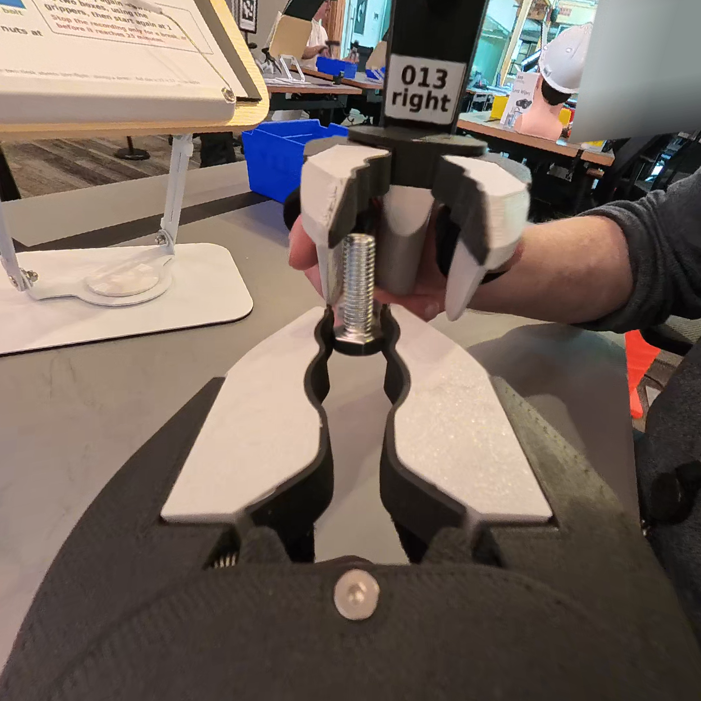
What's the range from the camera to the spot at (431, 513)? 0.067 meters
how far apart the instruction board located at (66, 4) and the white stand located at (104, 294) 0.211 meters
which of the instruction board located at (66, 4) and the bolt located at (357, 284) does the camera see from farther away the instruction board
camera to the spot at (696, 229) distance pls 0.304 meters
